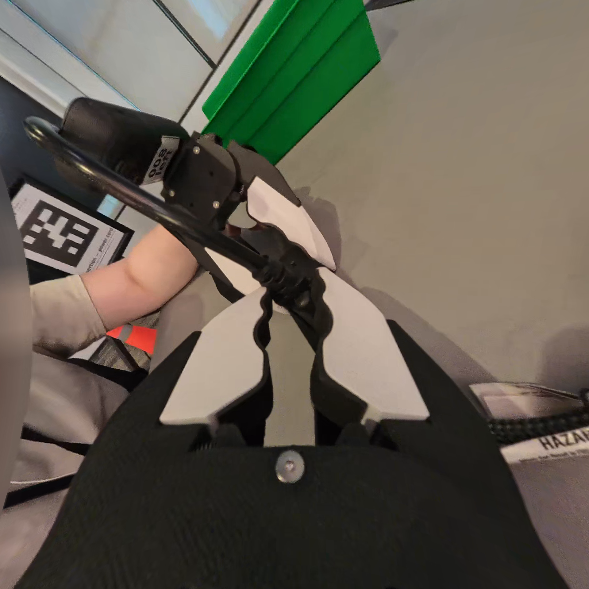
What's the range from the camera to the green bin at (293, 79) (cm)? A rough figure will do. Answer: About 29cm
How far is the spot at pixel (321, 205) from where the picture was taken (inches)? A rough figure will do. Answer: About 10in
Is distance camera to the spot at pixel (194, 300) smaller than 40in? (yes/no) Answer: Yes
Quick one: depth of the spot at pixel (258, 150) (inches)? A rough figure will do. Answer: About 14in
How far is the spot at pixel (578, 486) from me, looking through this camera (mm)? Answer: About 84mm
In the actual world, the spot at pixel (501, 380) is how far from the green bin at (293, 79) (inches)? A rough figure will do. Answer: About 14in
